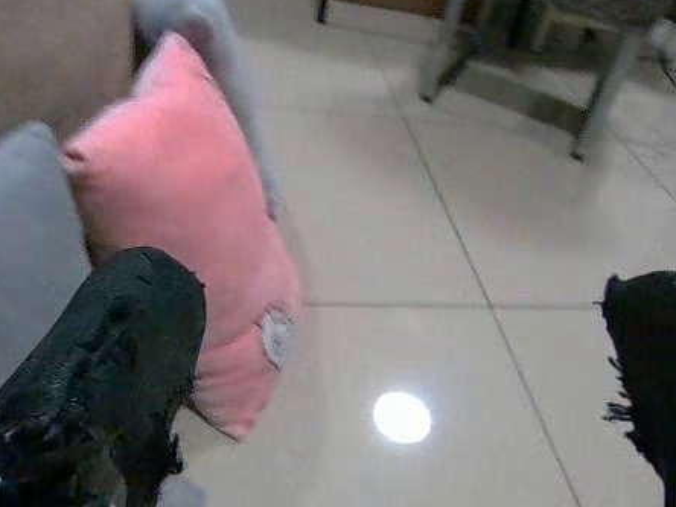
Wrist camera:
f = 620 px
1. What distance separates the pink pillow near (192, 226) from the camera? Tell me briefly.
Relative to the camera, the pink pillow near (192, 226) sits at a depth of 56.1 centimeters.
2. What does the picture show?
Two black gripper fingers are over a shiny tiled floor, with a pink pillow and grey cushions on the left.
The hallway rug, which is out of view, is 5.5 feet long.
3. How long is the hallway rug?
5.5 feet
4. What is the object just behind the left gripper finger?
It is a pink pillow.
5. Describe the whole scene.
A gripper with two rough black fingers looks down at a glossy, pale tiled floor that reflects a bright light. A pink pillow and greyish soft items are on the left. Furniture with metal legs stands in the background at the upper right.
